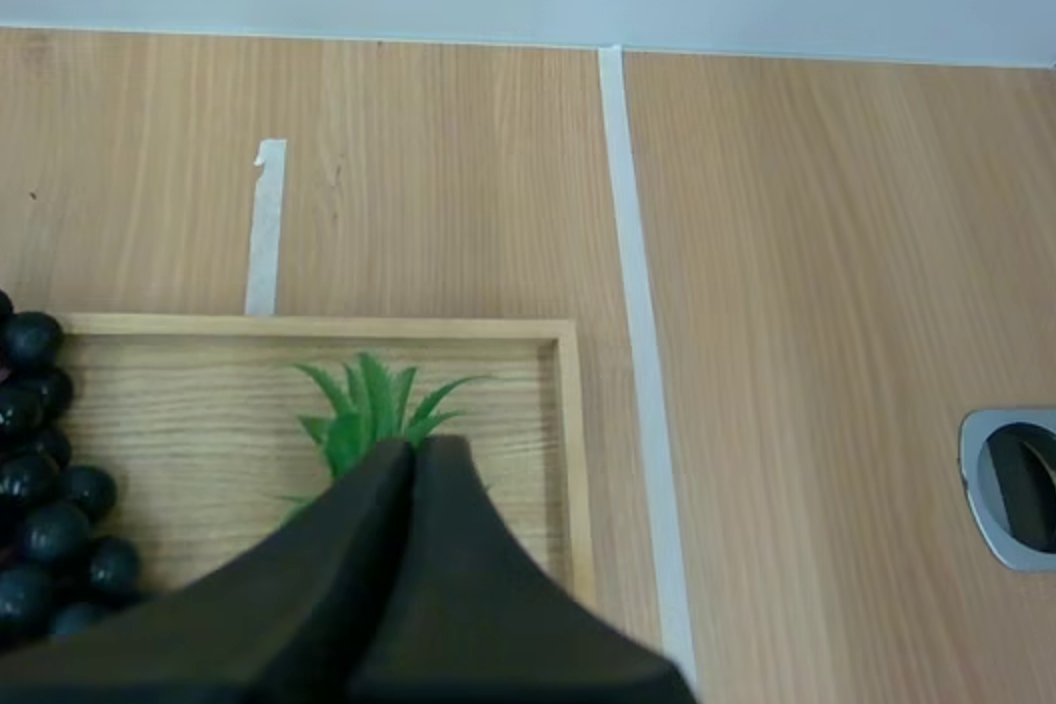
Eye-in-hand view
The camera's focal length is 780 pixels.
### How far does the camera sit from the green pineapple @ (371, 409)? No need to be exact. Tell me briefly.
Along the camera's viewing axis, the green pineapple @ (371, 409) is 25 centimetres out.

